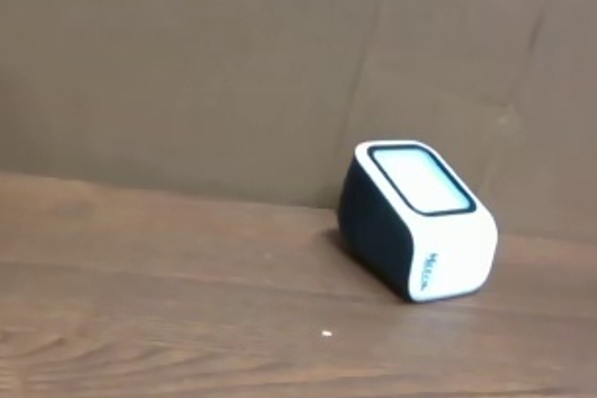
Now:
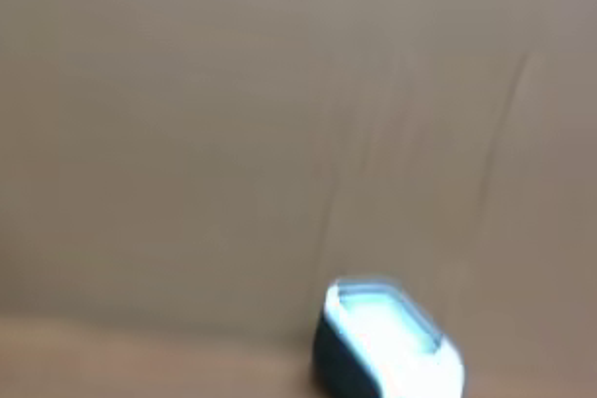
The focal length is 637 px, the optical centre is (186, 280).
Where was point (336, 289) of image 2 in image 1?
[366, 146]
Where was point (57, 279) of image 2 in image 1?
[66, 134]
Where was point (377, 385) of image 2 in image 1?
[406, 241]
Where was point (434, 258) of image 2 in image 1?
[474, 109]
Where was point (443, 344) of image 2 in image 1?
[477, 204]
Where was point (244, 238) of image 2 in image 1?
[267, 87]
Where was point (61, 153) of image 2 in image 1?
out of view
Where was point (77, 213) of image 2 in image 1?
[84, 59]
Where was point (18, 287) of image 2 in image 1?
[25, 142]
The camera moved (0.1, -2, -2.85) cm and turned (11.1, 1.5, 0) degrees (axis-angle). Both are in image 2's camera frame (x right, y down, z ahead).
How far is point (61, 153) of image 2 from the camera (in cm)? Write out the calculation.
In image 1: out of view, so can't triangulate
Depth ≈ 60.0 cm
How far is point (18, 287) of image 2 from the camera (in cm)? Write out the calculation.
In image 1: (25, 142)
Lens distortion: small
Without the rotation = (25, 142) rotated by (-11.1, -1.5, 0) degrees = (11, 267)
Shift in y = 267 - 287 = -20 px
Pixels from centre = 267 - 280 = -13 px
Depth = (focal length · move down - pixels from centre · move ahead) / shift = (637 · (-2) - (-13) · (-2.85)) / (-20) = (-1274 - 37.05) / (-20) = -1311.05 / (-20) = 65.6 cm
